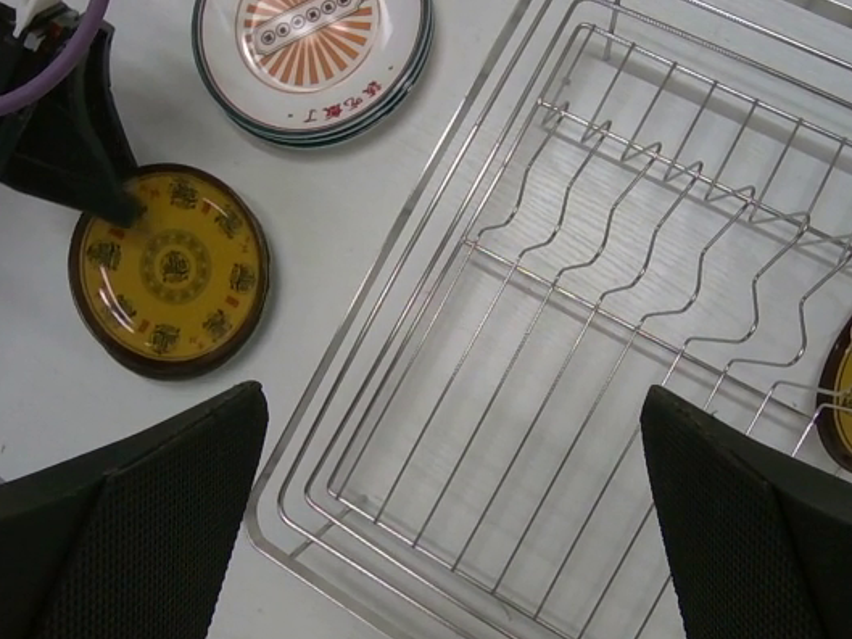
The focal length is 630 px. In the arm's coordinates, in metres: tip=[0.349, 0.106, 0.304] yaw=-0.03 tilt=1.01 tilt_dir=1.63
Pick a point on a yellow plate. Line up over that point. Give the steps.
Yellow plate: pixel (168, 290)
Going straight down, the gripper lands at: (528, 403)
Gap right in the image ≈ -0.269 m
Gap up in the image ≈ 0.080 m
Image right, in the arm's axes = (cos(yaw), sin(yaw)) = (cos(-0.03), sin(-0.03)) = (1.000, -0.030)
Image up, in the arm's axes = (-sin(yaw), cos(yaw)) = (0.030, 1.000)
Move = gap right × image right + gap up × image up = -0.269 × (1.000, -0.030) + 0.080 × (0.030, 1.000) = (-0.267, 0.088) m
Target = tip + move = (0.349, 0.106) + (-0.267, 0.088) = (0.082, 0.194) m
Distance to move = √((-0.267)² + 0.088²) = 0.281 m
Lined up before moving (within 0.02 m)? 0.281 ≥ 0.02, so no
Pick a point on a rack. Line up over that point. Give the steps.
Rack: pixel (665, 197)
Going straight down, the gripper lands at: (528, 403)
Gap right in the image ≈ 0.094 m
Gap up in the image ≈ 0.141 m
Image right, in the arm's axes = (cos(yaw), sin(yaw)) = (cos(-0.03), sin(-0.03)) = (1.000, -0.030)
Image up, in the arm's axes = (-sin(yaw), cos(yaw)) = (0.030, 1.000)
Move = gap right × image right + gap up × image up = 0.094 × (1.000, -0.030) + 0.141 × (0.030, 1.000) = (0.098, 0.138) m
Target = tip + move = (0.349, 0.106) + (0.098, 0.138) = (0.447, 0.244) m
Distance to move = √(0.098² + 0.138²) = 0.169 m
Lined up before moving (within 0.02 m)? 0.169 ≥ 0.02, so no
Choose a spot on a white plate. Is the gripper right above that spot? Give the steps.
White plate: pixel (308, 29)
Going straight down, the gripper lands at: (528, 403)
Gap right in the image ≈ -0.161 m
Gap up in the image ≈ 0.271 m
Image right, in the arm's axes = (cos(yaw), sin(yaw)) = (cos(-0.03), sin(-0.03)) = (1.000, -0.030)
Image up, in the arm's axes = (-sin(yaw), cos(yaw)) = (0.030, 1.000)
Move = gap right × image right + gap up × image up = -0.161 × (1.000, -0.030) + 0.271 × (0.030, 1.000) = (-0.153, 0.276) m
Target = tip + move = (0.349, 0.106) + (-0.153, 0.276) = (0.196, 0.382) m
Distance to move = √((-0.153)² + 0.276²) = 0.316 m
Lined up (within 0.02 m)? 0.316 ≥ 0.02, so no
